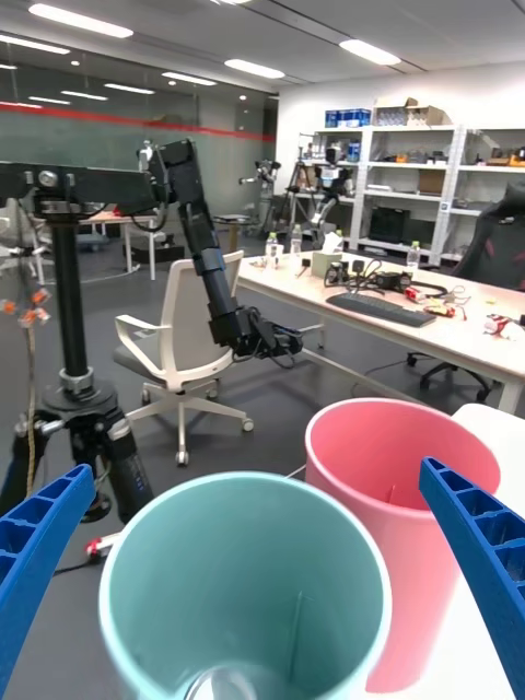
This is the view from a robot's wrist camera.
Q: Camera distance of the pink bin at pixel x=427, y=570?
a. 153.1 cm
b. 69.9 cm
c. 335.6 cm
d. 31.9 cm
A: d.
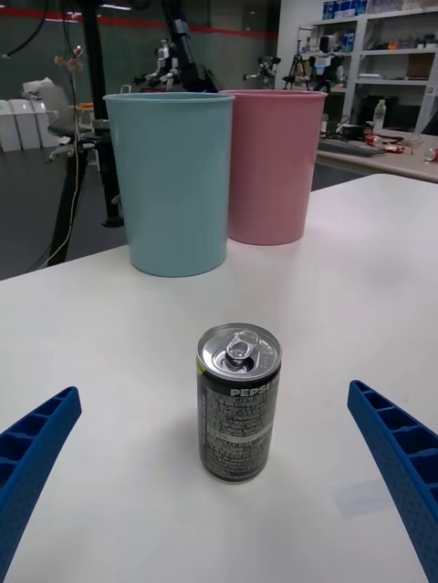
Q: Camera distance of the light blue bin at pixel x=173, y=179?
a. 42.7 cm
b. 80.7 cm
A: a.
